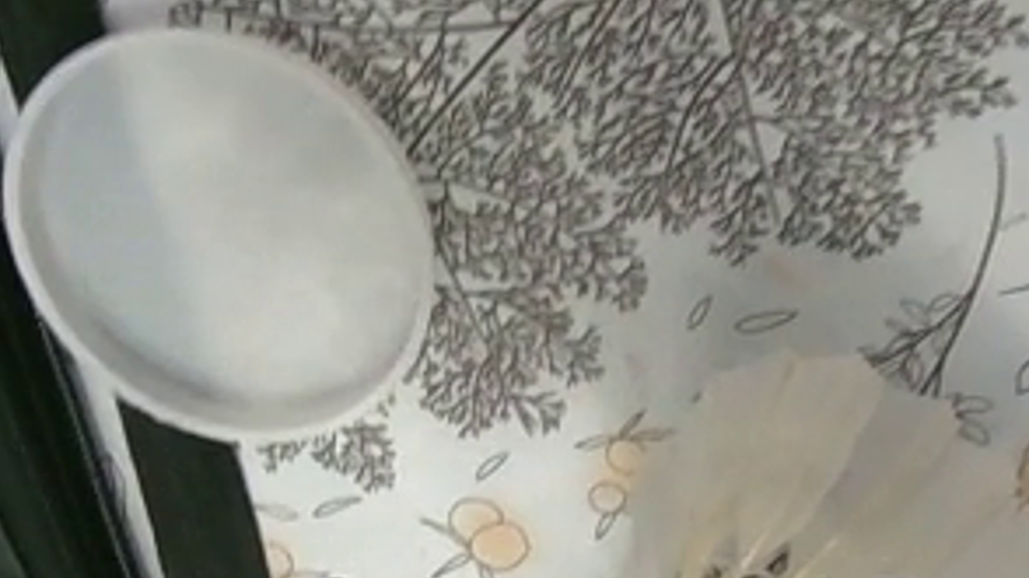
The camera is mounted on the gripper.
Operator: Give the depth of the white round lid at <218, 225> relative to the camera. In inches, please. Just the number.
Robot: 8.2
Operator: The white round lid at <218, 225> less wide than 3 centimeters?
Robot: nope
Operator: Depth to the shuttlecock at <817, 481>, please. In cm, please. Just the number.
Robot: 19.6
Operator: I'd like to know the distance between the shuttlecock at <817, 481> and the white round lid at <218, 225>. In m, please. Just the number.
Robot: 0.098
